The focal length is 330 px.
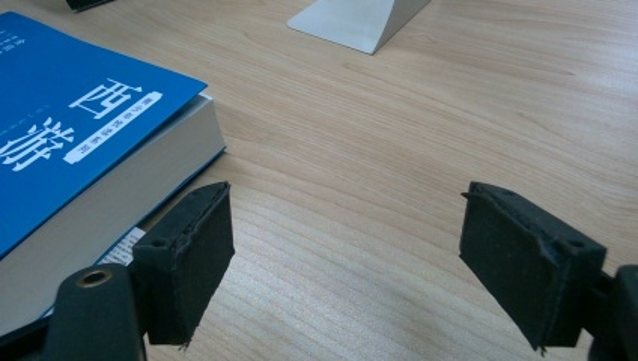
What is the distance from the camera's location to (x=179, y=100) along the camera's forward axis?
143 mm

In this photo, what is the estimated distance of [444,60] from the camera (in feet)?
0.756

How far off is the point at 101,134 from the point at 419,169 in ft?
0.487

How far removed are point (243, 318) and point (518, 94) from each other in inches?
8.13

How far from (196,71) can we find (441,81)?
0.171 metres

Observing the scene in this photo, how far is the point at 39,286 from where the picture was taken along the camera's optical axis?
11.7 centimetres

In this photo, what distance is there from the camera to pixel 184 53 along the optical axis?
24.9 centimetres

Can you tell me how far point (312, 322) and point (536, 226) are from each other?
3.55 inches

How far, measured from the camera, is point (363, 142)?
0.612 feet

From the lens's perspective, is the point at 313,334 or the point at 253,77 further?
the point at 253,77

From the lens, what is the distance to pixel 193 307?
0.071 m

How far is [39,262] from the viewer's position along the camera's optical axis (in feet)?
0.371

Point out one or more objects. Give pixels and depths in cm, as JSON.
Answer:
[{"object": "blue book", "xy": [68, 128], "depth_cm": 13.6}, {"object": "bookend", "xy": [354, 18], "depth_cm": 26.7}]

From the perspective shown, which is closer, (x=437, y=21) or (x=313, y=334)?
(x=313, y=334)

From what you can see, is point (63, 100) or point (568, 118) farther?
point (568, 118)

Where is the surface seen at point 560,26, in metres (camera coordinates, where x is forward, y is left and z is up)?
(0.252, -0.189, 0.121)

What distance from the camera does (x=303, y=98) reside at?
0.212 m

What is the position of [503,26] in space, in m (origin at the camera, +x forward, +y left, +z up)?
(0.256, -0.146, 0.122)
